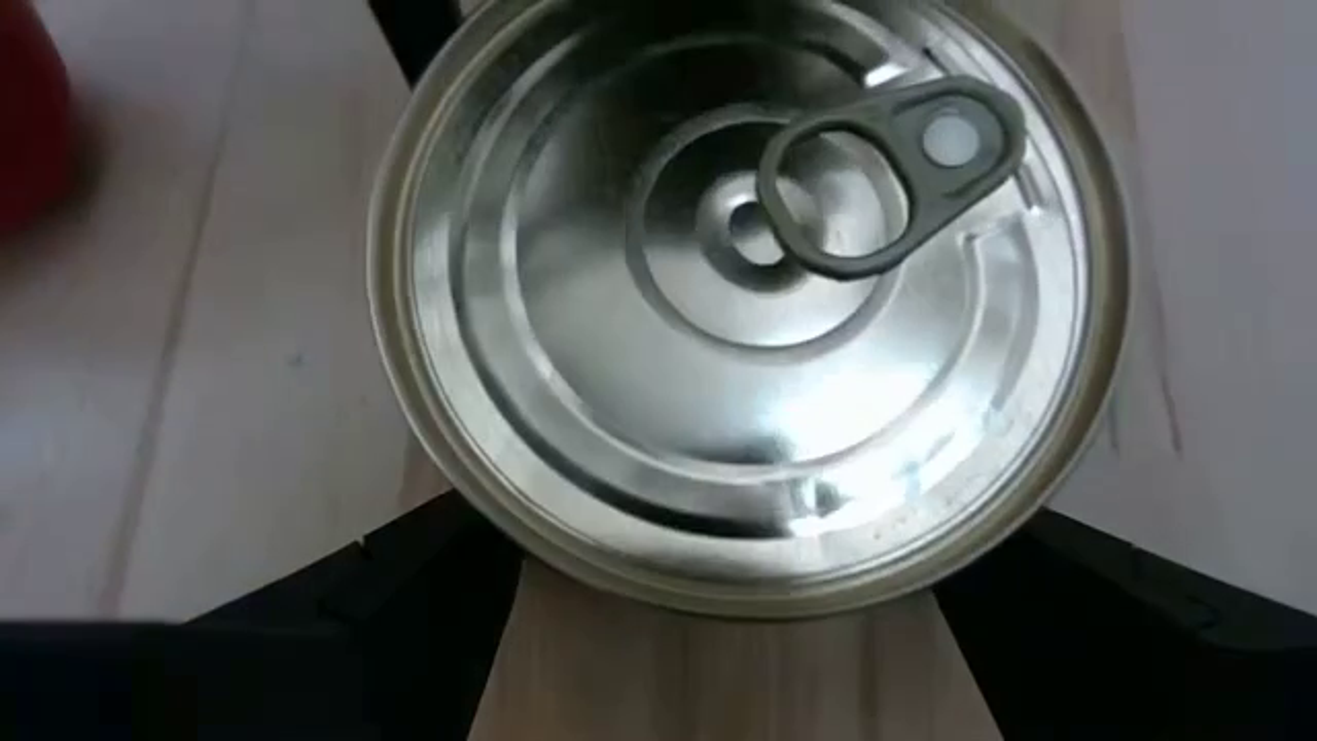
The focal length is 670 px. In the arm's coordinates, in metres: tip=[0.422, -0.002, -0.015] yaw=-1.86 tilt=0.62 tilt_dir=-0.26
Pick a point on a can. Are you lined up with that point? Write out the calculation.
Can: at (752, 278)
Going straight down, the gripper lands at: (726, 488)
Gap right in the picture ~ 0.000 m
Gap up in the picture ~ 0.019 m
Picture right, in the arm's axes = (cos(yaw), sin(yaw)) = (cos(-1.86), sin(-1.86)) = (-0.285, -0.958)
Picture up, in the arm's axes = (-sin(yaw), cos(yaw)) = (0.958, -0.285)
Move = gap right * picture right + gap up * picture up = 0.000 * (-0.285, -0.958) + 0.019 * (0.958, -0.285) = (0.018, -0.005) m
Target = tip + move = (0.422, -0.002) + (0.018, -0.005) = (0.440, -0.007) m
Length of the move = sqrt(0.018**2 + (-0.005)**2) = 0.019 m
Lined up (within 0.02 m)? 0.019 < 0.02, so yes
